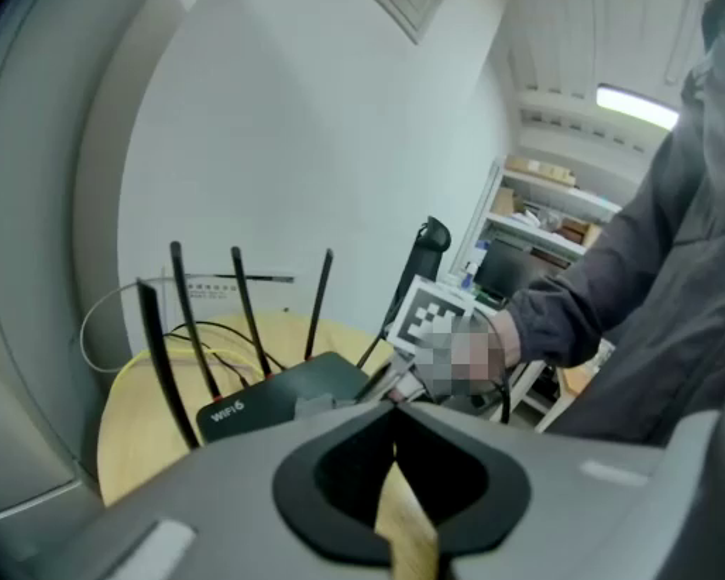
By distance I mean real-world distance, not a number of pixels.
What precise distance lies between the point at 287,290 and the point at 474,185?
1.61 meters

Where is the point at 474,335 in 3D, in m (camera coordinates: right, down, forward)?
(0.113, 0.045, 0.193)

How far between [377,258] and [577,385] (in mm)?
951

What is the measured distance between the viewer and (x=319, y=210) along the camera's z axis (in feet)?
1.82

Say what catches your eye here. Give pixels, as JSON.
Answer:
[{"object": "strip light", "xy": [638, 106]}]

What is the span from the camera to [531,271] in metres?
1.24

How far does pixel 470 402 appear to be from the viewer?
19.9 centimetres

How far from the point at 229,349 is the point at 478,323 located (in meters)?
0.41

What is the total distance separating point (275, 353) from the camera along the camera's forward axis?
398mm

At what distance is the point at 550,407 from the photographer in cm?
127.9

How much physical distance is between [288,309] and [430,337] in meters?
0.48

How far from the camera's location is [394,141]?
61.5 centimetres

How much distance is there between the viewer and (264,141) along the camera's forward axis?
392mm

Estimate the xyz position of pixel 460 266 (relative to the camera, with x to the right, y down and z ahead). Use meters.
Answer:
(0.874, -0.226, 1.783)

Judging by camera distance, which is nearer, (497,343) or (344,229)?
(497,343)

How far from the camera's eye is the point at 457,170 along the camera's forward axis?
3.801 feet

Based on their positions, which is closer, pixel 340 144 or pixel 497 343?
pixel 497 343

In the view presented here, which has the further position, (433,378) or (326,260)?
(326,260)
